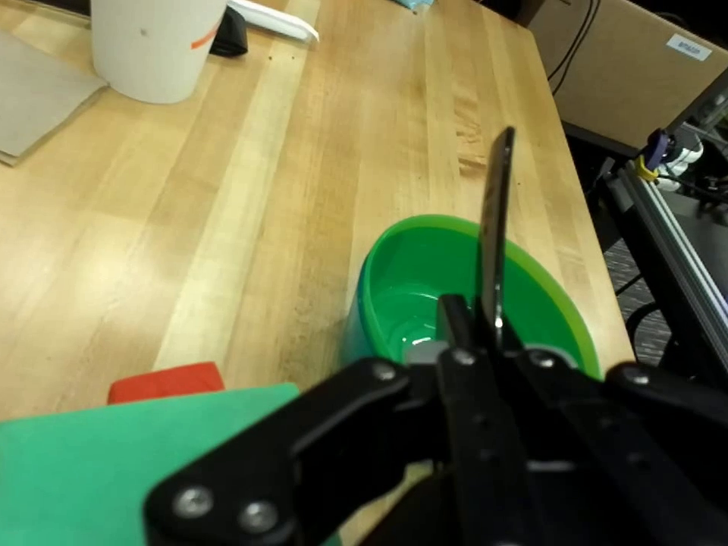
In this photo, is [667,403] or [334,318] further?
[334,318]

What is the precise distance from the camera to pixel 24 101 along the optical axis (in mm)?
292

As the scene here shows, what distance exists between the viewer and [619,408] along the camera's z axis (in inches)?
3.98

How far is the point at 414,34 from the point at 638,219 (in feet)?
1.342

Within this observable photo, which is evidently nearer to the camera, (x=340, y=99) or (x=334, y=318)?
(x=334, y=318)

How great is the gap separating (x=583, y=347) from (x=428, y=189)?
0.171 metres

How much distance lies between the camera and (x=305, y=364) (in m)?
0.269

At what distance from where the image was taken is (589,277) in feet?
1.348

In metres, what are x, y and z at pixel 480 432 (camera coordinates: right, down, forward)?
(0.020, 0.027, 0.093)

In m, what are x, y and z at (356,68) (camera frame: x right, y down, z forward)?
(-0.006, -0.170, 0.463)

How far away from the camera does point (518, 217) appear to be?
1.387ft

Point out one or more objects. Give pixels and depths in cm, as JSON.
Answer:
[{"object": "cup", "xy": [151, 48], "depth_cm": 30.0}]

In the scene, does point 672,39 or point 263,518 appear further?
point 672,39

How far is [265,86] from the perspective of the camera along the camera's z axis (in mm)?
394

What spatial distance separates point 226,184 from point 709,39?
1.203m

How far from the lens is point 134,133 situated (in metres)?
0.316

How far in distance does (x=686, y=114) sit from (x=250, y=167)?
1219 mm

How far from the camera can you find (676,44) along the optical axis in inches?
43.13
